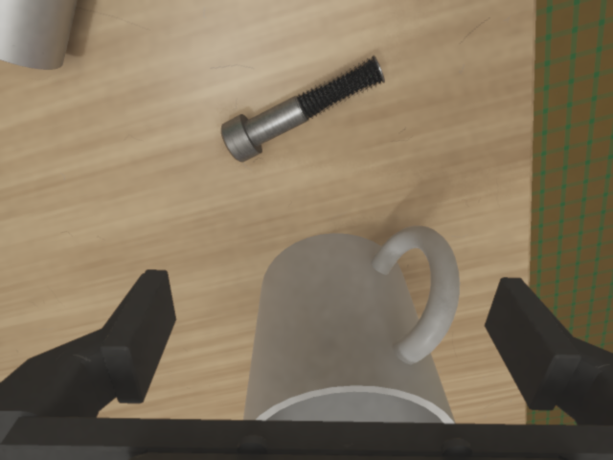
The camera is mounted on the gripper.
Report the depth value at the point at column 420, row 330.
1: 0.267 meters 2: 0.137 meters
2
Estimate the distance from the camera to the mug seen at column 351, row 332.
1: 0.098 meters 2: 0.149 meters
2
How far is the bolt seen at column 295, row 110 away from the point at column 71, row 172?
1: 0.183 meters 2: 0.292 meters 3: 0.114 meters
3
If you measured straight from the mug seen at column 351, row 332 to the point at column 420, row 330 with a ruler, what would you get?
1: 0.012 meters 2: 0.006 meters 3: 0.026 meters
3
Depth estimate for the bolt seen at column 295, row 110, please.
1: 0.162 meters 2: 0.280 meters
1
